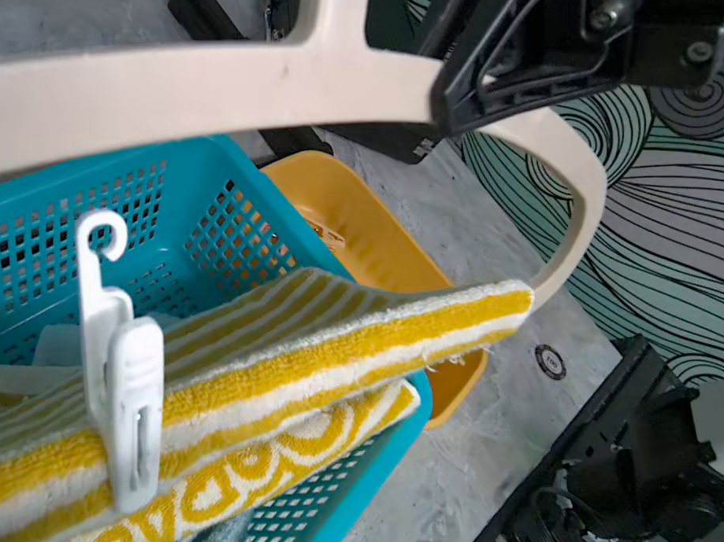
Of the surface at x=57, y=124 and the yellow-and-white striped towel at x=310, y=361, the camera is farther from the yellow-and-white striped towel at x=310, y=361.
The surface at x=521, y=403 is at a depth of twenty-four inches.
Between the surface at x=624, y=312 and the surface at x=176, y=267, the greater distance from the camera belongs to the surface at x=624, y=312.
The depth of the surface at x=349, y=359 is seven inches.
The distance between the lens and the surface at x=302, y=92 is four inches.
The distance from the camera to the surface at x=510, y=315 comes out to nine inches.
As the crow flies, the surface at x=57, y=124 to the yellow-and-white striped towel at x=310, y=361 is four inches.
